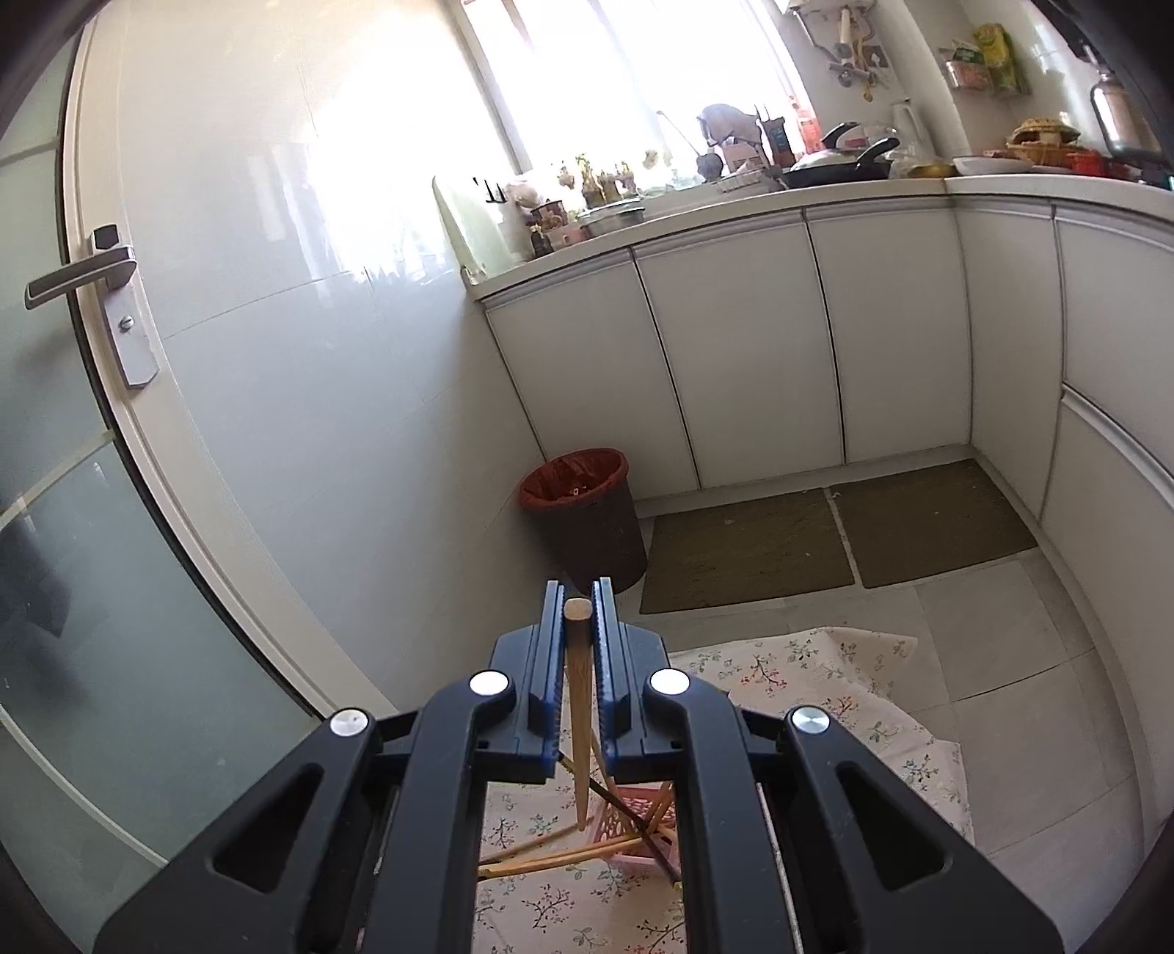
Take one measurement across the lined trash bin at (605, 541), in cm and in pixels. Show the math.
True size ≈ 22.8 cm
Edge pixels: (539, 533), (636, 514)
Size in the image = √((636 − 539)² + (533 − 514)²) = 99 px
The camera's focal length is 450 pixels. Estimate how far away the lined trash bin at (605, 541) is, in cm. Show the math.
Distance from the camera = focal length × true size ÷ size in the image = 450 × 22.8 ÷ 99 = 103.6 cm
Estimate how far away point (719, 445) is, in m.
1.118
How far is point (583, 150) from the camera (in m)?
1.323
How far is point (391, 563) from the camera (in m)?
0.694
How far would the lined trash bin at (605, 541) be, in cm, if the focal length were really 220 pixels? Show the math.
Distance from the camera = focal length × true size ÷ size in the image = 220 × 22.8 ÷ 99 = 50.7 cm
